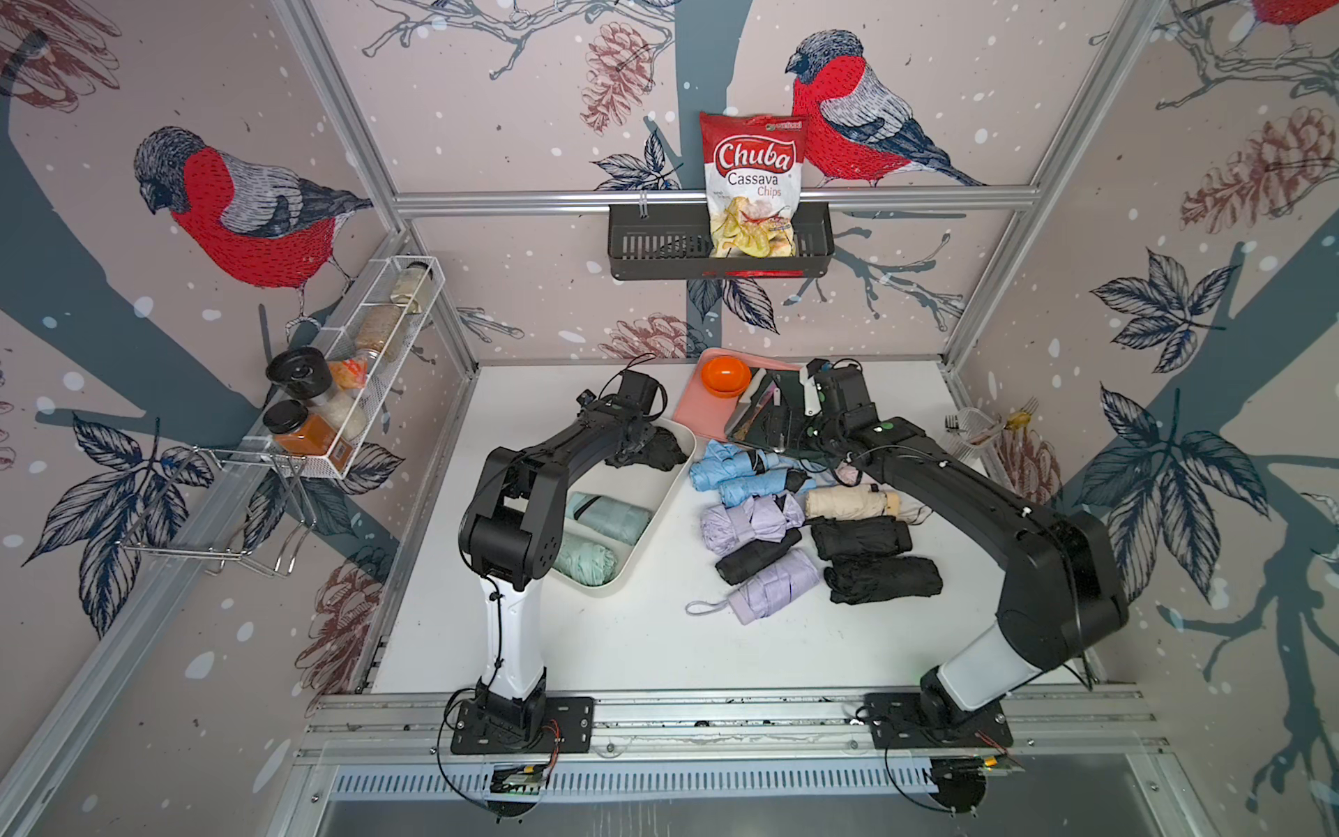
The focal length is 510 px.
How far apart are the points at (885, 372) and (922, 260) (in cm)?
26.1
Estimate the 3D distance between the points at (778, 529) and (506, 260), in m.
0.780
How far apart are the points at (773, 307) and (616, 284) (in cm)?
36.8
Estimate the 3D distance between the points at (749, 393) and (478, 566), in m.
0.724
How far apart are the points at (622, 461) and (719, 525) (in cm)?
20.8
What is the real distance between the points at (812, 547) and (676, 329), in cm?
59.0
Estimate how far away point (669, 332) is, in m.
1.233
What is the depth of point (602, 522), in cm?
93.3
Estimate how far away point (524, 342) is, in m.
1.236
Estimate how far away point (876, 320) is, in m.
1.219
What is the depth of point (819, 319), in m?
1.214
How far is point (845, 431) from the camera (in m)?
0.683
